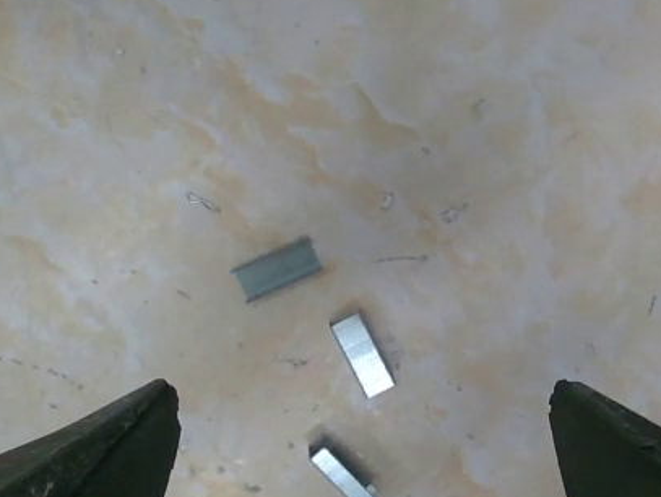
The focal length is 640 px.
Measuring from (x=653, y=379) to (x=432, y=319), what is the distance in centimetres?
9.9

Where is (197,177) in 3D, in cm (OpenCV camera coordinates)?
(-4.6, -2.4, 22.8)

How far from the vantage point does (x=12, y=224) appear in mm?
227

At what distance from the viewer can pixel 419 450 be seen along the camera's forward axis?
0.247m

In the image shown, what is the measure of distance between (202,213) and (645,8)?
0.579 feet

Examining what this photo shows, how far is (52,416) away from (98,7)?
0.468 feet

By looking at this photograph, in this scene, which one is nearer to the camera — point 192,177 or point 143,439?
point 143,439

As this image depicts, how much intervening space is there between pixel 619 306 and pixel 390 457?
0.360 feet

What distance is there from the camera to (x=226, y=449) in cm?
24.1

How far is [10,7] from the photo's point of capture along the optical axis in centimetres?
21.8

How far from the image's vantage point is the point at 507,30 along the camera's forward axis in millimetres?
228

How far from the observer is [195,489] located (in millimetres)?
243

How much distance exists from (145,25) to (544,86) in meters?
0.140

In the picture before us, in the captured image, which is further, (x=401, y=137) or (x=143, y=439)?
(x=401, y=137)

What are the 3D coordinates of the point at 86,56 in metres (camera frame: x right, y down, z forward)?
(-0.079, -0.063, 0.221)

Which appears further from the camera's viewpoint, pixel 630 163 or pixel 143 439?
pixel 630 163

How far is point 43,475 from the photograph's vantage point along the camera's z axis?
0.090 m

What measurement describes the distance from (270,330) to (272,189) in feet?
0.169

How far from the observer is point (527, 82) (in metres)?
0.231

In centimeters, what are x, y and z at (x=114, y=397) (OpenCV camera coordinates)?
(-7.9, 5.5, 23.6)

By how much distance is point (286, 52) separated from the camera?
8.85 inches
